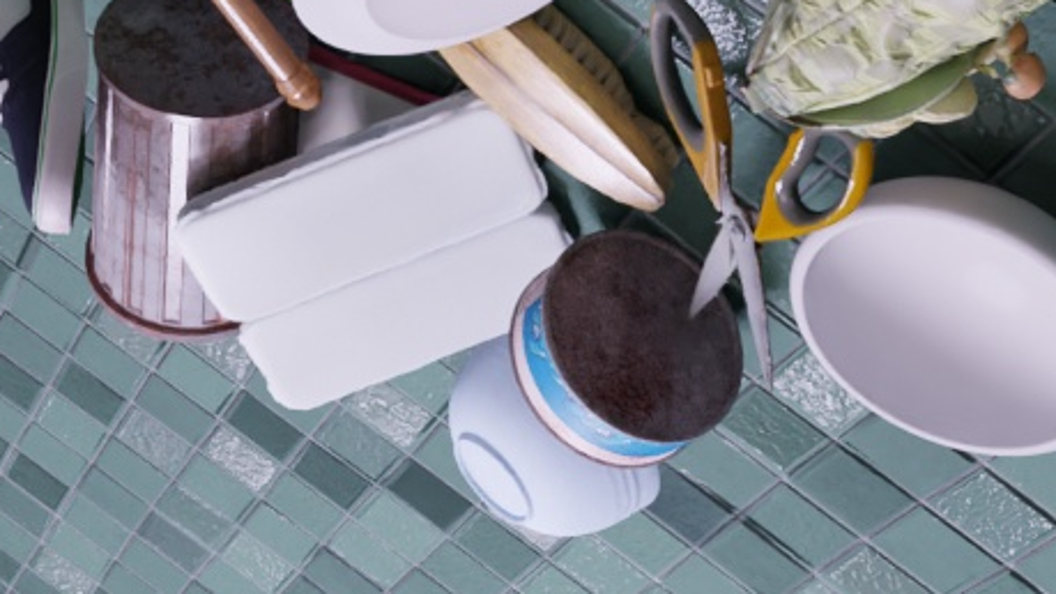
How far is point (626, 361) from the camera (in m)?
1.18
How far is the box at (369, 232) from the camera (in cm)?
123.3
